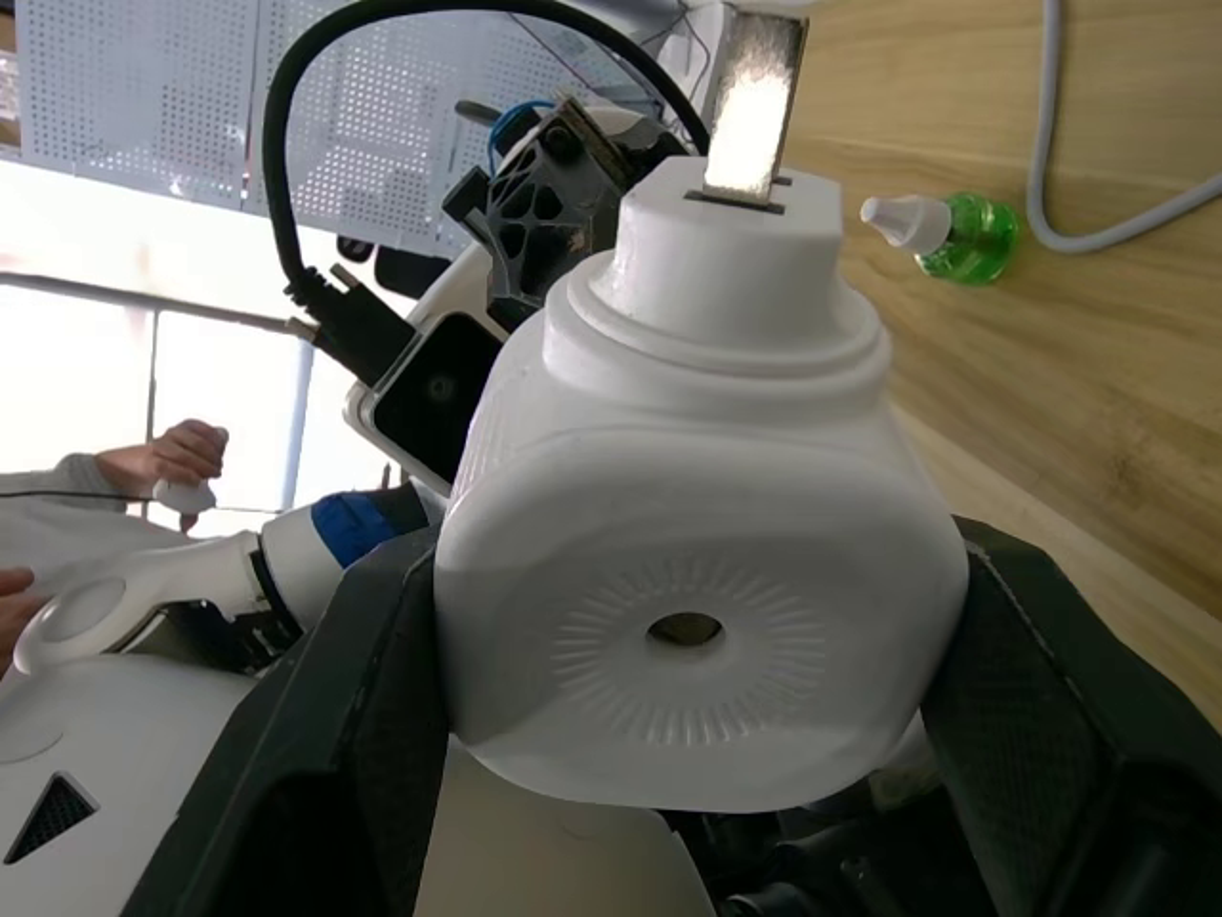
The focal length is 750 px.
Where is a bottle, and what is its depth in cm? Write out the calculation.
Position in the image: (961, 237)
Endpoints: (886, 238), (1016, 238)
Size in pixels = 1016 - 886 = 130 px
Physical size ≈ 6.6 cm
Distance = focal length · physical size / size in pixels = 750 · 6.6 / 130 = 38.1 cm
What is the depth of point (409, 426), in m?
0.183
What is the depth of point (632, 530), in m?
0.071
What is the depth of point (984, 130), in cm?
40.2
